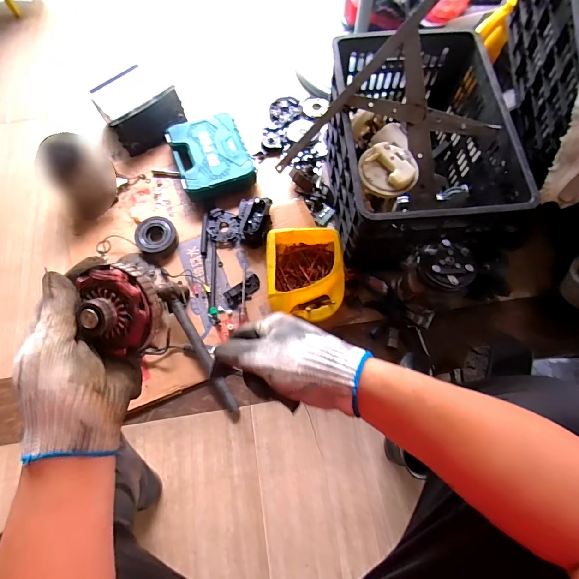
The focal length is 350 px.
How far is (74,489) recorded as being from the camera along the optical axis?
0.26 metres

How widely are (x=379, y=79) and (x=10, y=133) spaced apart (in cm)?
114.1

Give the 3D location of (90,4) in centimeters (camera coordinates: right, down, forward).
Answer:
(-79.1, -113.1, 141.2)

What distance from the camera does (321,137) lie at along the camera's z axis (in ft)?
3.48

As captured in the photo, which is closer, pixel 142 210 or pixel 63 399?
pixel 63 399

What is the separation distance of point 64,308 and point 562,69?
0.89 m

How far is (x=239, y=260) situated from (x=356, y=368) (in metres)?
0.68

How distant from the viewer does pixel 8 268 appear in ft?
3.17

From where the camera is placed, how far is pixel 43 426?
9.75 inches

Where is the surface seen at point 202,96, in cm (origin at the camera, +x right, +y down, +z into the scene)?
(-27.4, -60.9, 112.2)

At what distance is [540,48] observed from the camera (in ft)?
2.48

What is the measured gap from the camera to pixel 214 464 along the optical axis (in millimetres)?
780

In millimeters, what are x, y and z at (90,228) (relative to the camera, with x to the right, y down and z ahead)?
(-554, -170, 990)

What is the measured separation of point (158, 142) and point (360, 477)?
1.05 meters

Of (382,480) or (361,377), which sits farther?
(382,480)

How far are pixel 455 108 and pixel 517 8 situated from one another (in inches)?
9.63

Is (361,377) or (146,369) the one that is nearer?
(361,377)

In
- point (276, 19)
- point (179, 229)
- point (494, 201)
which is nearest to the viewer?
point (494, 201)

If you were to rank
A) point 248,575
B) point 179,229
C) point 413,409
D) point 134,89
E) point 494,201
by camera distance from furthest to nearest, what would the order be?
1. point 134,89
2. point 179,229
3. point 494,201
4. point 248,575
5. point 413,409

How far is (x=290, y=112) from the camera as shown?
1105mm

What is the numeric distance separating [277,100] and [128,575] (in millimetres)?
1195

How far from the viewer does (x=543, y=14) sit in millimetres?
728

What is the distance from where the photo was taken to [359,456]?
81.0 centimetres
